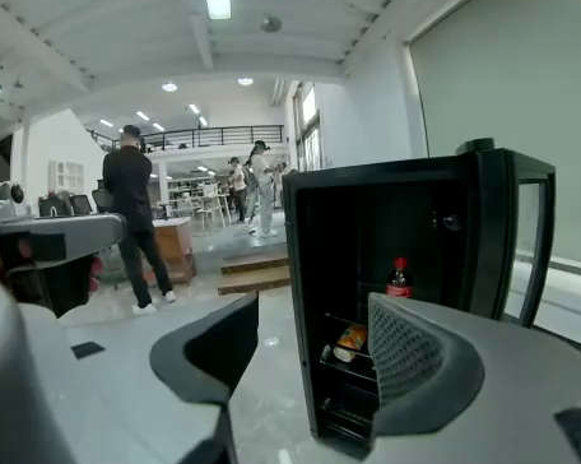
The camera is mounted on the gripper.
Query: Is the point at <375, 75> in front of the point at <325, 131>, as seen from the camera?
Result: Yes.
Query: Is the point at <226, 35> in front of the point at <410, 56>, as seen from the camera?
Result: No.
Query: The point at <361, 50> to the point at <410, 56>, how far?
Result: The point at <361, 50> and the point at <410, 56> are 0.84 metres apart.
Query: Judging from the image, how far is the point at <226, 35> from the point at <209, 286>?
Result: The 3D distance between the point at <226, 35> and the point at <209, 286> comes to 3.15 metres.
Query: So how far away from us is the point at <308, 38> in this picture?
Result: From the viewpoint of this photo, the point at <308, 38> is 1.80 metres away.
